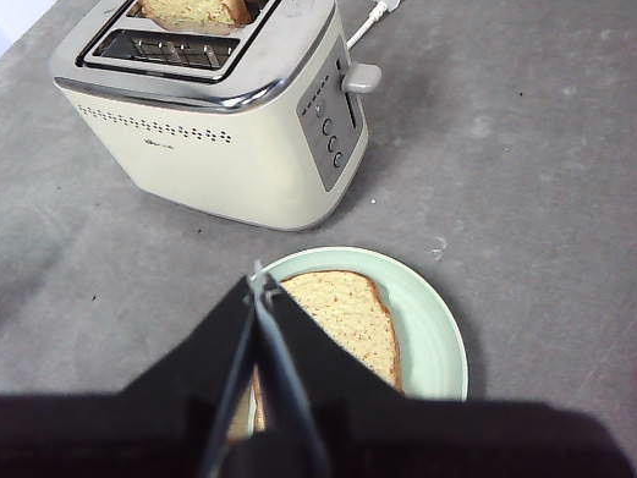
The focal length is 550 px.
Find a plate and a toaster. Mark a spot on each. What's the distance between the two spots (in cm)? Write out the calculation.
Plate: pixel (434, 367), depth ≈ 40.2 cm
Toaster: pixel (239, 124), depth ≈ 39.7 cm
Difference across the image ≈ 22.6 cm
Depth difference = 40.2 - 39.7 = 0.5 cm
Total distance = sqrt(difference across the image^2 + depth difference^2) = sqrt(22.6^2 + 0.5^2) = 22.6 cm
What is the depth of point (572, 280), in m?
0.41
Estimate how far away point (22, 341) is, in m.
0.54
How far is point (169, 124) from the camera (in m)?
0.43
